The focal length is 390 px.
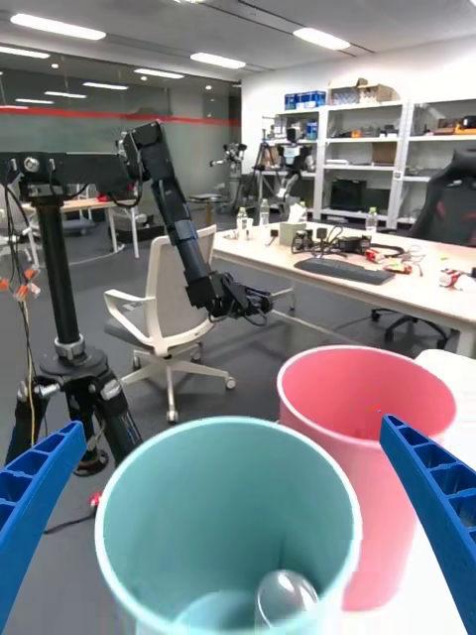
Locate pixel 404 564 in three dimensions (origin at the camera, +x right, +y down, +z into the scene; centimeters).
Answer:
(16.6, 24.2, 38.2)

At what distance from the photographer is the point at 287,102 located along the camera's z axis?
709.9cm

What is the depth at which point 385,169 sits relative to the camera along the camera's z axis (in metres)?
6.392

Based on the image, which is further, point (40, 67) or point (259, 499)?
point (40, 67)

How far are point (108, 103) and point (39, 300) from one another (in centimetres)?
457.1

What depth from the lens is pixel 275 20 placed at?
5.000m

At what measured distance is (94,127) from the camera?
6.556 metres

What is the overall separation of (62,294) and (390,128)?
7031 mm

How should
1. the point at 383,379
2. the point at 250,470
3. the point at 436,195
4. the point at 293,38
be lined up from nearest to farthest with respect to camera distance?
the point at 250,470
the point at 383,379
the point at 436,195
the point at 293,38

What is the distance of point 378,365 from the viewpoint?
42.9cm

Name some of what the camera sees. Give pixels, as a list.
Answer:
- aluminum can (284, 601)

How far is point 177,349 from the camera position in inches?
81.39

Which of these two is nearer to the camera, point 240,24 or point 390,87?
point 240,24

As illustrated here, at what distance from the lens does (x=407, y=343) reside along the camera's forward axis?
275.3cm

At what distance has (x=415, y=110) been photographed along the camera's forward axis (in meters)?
5.957

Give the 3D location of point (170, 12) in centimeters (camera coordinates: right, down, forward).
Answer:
(-82.0, -381.3, 478.7)

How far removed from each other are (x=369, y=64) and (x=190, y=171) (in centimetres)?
359.2

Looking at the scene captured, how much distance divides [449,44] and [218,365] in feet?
20.067
